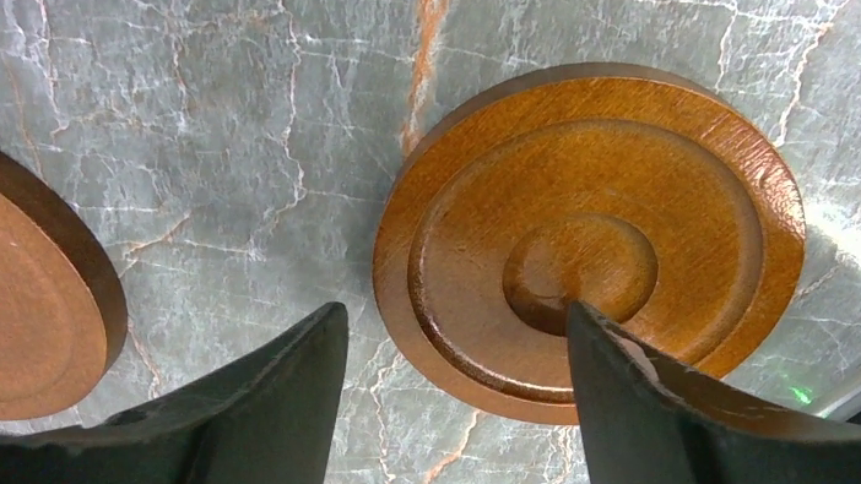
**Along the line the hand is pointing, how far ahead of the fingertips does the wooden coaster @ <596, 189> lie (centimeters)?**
1.1

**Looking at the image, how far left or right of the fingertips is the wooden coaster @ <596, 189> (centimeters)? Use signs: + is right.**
3.4

